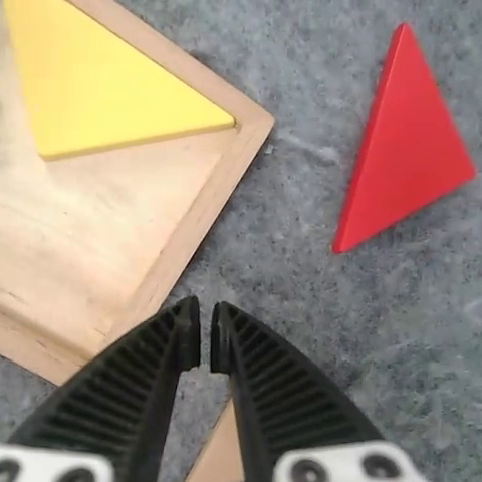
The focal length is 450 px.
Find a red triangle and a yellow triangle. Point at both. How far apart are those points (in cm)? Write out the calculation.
Red triangle: at (404, 151), depth ≈ 18.2 cm
Yellow triangle: at (97, 85), depth ≈ 16.1 cm
Offset in the image plane ≈ 11.8 cm
Depth offset = 18.2 - 16.1 = 2.1 cm
Distance = √(offset in the image plane² + depth offset²) = √(11.8² + 2.1²) = 12.0 cm
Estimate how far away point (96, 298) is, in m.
0.163
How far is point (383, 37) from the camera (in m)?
0.190
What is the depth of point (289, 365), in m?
0.101
